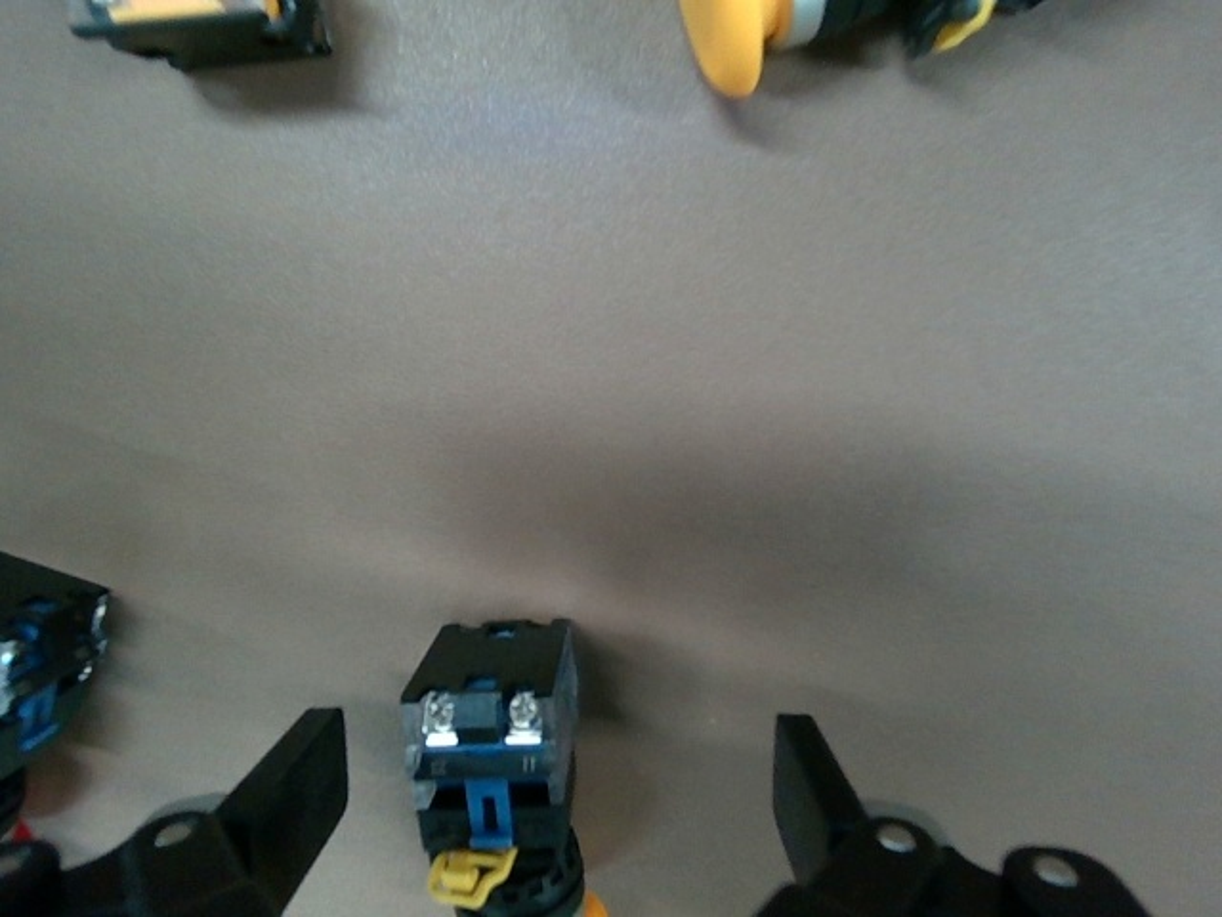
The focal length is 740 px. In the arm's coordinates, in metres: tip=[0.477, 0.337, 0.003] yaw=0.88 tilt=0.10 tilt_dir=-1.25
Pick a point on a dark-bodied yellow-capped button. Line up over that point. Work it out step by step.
Dark-bodied yellow-capped button: at (487, 736)
Spot straight below the gripper: (567, 730)
Gap right in the picture ≈ -0.012 m
Gap up in the picture ≈ 0.012 m
Picture right, in the arm's axes = (cos(yaw), sin(yaw)) = (cos(0.88), sin(0.88)) = (0.637, 0.771)
Picture up, in the arm's axes = (-sin(yaw), cos(yaw)) = (-0.771, 0.637)
Move = gap right × picture right + gap up × picture up = -0.012 × (0.637, 0.771) + 0.012 × (-0.771, 0.637) = (-0.017, -0.002) m
Target = tip + move = (0.477, 0.337) + (-0.017, -0.002) = (0.460, 0.335) m
Length of the move = √((-0.017)² + (-0.002)²) = 0.017 m
Lined up already (within 0.02 m)? 0.017 < 0.02, so yes
